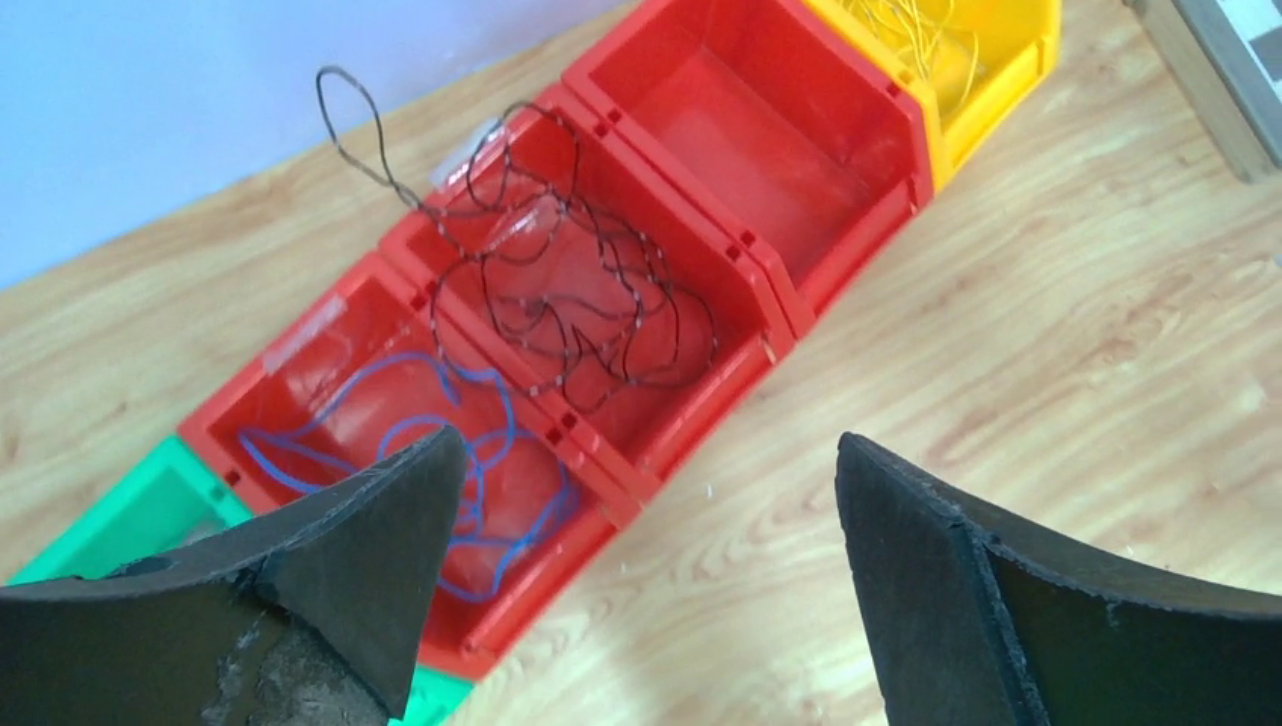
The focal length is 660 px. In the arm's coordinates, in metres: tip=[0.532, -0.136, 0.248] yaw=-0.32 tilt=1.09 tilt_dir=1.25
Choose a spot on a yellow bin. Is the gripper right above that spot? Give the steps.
Yellow bin: at (968, 52)
Going straight down, the gripper lands at: (640, 474)
Error right in the image ≈ 0.206 m
Error up in the image ≈ 0.273 m
Image right, in the arm's axes = (cos(yaw), sin(yaw)) = (cos(-0.32), sin(-0.32)) = (0.949, -0.315)
Image up, in the arm's axes = (-sin(yaw), cos(yaw)) = (0.315, 0.949)
Move = error right * image right + error up * image up = 0.206 * (0.949, -0.315) + 0.273 * (0.315, 0.949) = (0.281, 0.194) m
Target = tip + move = (0.532, -0.136) + (0.281, 0.194) = (0.813, 0.058) m
Distance to move = sqrt(0.281^2 + 0.194^2) = 0.341 m
Lined up (within 0.02 m)? 0.341 >= 0.02, so no
